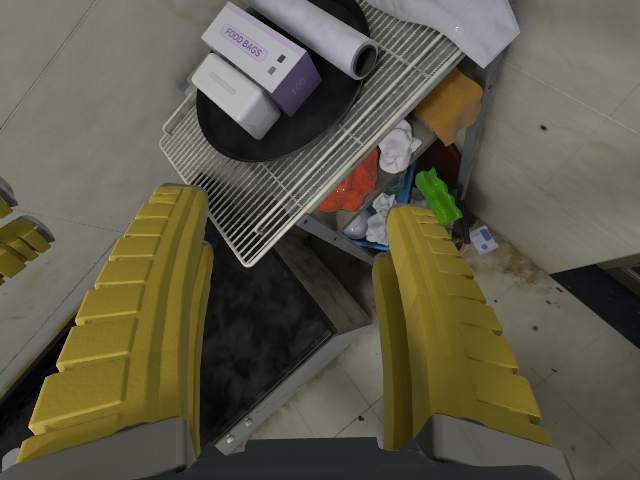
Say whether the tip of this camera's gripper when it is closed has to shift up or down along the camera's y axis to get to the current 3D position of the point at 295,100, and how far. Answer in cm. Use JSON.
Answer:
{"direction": "up", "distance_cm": 21.3}

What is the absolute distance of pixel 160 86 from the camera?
1.940ft

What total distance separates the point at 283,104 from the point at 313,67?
0.068m

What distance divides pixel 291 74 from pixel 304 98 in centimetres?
5.0

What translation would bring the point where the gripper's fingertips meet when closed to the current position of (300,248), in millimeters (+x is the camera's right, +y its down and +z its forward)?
(-78, 40, 1195)

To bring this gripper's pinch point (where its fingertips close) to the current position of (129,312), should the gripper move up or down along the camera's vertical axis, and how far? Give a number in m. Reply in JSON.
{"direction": "down", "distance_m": 0.019}

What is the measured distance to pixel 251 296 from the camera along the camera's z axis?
0.731 m

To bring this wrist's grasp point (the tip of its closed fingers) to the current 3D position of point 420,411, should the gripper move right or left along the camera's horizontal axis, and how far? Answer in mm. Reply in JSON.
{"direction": "right", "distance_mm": 34}

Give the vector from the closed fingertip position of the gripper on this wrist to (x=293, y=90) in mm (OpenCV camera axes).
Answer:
(-29, -221, 291)

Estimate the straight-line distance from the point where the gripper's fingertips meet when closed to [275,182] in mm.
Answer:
344

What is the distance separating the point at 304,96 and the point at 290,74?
0.048 metres

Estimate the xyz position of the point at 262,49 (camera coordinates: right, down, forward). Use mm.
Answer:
(-86, -284, 439)

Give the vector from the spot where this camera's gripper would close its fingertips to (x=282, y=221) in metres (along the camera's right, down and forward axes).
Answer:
(-0.149, -0.077, 1.109)

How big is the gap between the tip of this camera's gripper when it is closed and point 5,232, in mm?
161

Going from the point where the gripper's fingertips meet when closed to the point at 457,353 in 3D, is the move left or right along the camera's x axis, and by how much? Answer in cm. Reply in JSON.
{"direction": "right", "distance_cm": 4.5}

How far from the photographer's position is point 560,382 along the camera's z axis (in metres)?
1.060

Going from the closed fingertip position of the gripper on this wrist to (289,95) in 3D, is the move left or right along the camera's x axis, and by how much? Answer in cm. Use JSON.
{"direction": "left", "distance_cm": 3.5}

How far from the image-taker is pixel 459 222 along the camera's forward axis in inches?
38.64

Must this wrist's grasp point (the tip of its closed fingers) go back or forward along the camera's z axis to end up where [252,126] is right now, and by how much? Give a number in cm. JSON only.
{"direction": "forward", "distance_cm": 30.2}

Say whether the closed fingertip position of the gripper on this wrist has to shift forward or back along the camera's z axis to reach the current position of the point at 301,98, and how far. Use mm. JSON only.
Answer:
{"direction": "forward", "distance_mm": 312}
